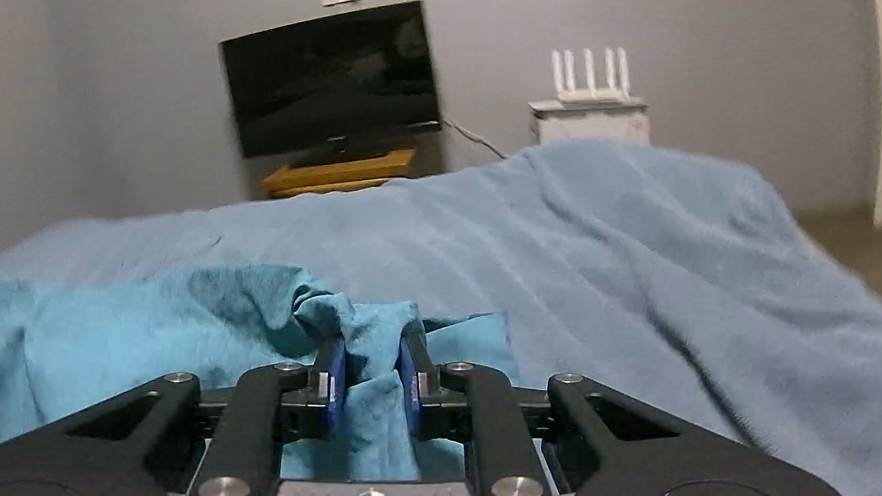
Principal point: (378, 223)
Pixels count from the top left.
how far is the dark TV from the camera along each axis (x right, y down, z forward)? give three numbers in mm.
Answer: [-92, -540, 1813]
